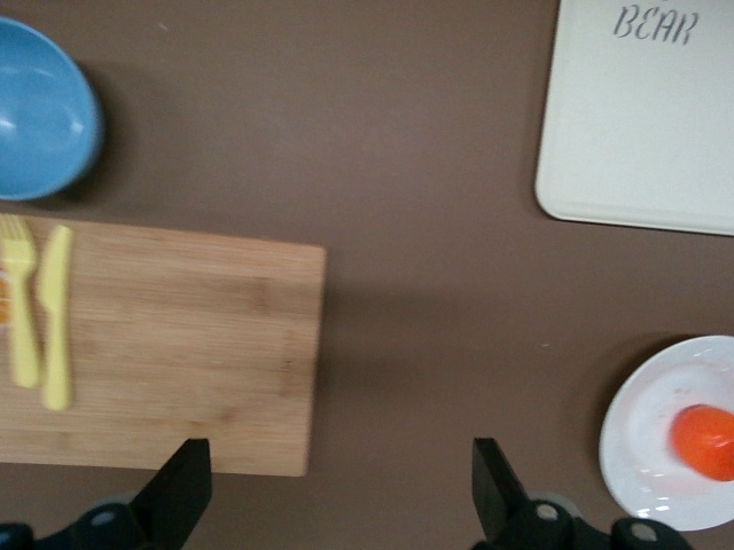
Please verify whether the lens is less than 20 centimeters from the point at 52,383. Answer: nope
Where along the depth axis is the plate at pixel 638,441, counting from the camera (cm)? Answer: 49.1 centimeters
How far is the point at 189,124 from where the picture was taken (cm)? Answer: 40.4 centimeters
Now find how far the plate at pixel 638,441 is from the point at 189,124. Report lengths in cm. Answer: 57.2 centimeters
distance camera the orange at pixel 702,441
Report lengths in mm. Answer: 468 millimeters
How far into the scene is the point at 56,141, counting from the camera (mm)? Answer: 381 millimeters
